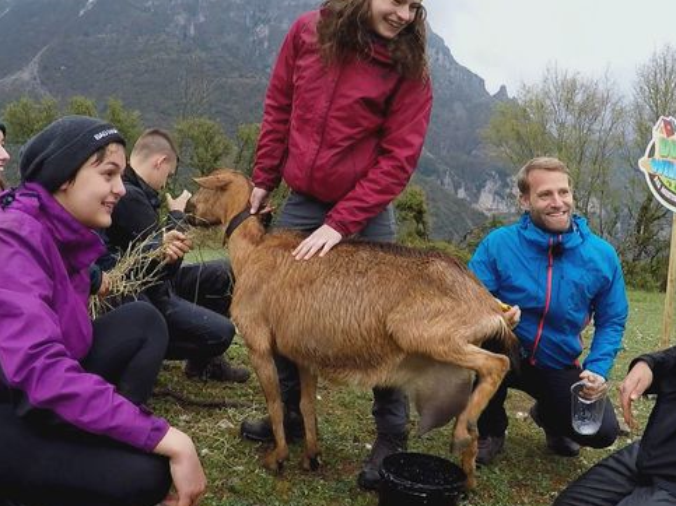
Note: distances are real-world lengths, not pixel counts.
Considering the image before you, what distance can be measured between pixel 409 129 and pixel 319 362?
65.2 inches

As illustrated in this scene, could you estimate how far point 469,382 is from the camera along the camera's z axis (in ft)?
14.2

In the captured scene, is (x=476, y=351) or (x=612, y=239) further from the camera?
(x=612, y=239)

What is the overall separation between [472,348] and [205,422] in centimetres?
240

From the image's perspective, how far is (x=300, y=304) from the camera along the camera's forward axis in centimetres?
450

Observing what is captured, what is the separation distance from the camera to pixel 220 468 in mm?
4645

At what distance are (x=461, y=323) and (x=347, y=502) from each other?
4.55 feet

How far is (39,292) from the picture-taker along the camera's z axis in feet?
9.13

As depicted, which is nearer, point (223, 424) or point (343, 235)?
point (343, 235)

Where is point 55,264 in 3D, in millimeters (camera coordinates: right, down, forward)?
(-1174, 52, 2989)

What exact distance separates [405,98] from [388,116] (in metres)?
0.16

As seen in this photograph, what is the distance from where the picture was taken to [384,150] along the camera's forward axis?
459 centimetres

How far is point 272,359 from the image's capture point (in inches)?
182

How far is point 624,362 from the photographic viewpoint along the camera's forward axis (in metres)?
9.86

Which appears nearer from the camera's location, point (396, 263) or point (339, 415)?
point (396, 263)

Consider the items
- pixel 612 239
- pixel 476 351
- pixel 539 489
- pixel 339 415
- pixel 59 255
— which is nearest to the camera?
pixel 59 255

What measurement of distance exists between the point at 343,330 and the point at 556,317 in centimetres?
185

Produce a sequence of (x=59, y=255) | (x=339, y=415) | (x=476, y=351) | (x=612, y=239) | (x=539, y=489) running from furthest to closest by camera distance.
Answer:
(x=612, y=239) → (x=339, y=415) → (x=539, y=489) → (x=476, y=351) → (x=59, y=255)

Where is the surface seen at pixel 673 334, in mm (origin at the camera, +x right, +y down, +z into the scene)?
(7365, 1793, 14271)

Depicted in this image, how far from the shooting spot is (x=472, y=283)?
4.34m

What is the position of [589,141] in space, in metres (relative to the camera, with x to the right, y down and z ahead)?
(15.69, -6.95, 41.31)

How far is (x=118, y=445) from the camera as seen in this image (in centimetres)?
288

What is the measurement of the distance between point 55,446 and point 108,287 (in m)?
1.81
